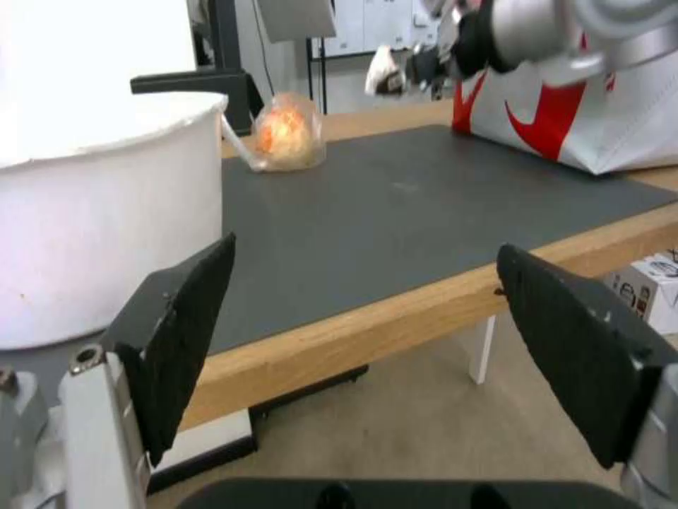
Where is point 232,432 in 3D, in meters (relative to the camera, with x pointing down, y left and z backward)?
(0.420, 0.335, -1.084)

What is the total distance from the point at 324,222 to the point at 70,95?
0.644 m

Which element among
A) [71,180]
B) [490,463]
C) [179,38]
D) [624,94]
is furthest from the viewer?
[490,463]

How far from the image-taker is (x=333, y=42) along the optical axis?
283.5 cm

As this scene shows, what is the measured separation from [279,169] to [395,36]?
2.946 metres

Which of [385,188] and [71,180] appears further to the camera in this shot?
[385,188]

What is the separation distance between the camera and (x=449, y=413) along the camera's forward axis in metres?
1.147

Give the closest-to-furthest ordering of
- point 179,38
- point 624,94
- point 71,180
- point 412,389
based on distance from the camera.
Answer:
point 71,180 → point 624,94 → point 179,38 → point 412,389

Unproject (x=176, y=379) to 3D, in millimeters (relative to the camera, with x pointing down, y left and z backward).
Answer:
(24, 42, -89)

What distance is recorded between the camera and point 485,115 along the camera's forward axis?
50.3 centimetres

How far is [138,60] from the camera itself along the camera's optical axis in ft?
2.270

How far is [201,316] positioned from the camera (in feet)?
0.342

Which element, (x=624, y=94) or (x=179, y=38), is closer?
(x=624, y=94)

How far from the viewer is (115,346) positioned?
0.254ft

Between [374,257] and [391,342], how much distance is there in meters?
0.065

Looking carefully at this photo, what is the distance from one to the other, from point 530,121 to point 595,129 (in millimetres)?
74

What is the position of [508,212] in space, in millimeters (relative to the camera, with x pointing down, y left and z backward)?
(-31, -165, -333)

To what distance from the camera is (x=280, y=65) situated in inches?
113.89

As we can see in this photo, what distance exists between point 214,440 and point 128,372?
1.125m

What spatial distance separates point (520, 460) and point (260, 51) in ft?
8.977

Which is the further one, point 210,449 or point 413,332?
point 210,449

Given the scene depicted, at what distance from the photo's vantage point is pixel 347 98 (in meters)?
3.197

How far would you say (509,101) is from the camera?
0.447 metres
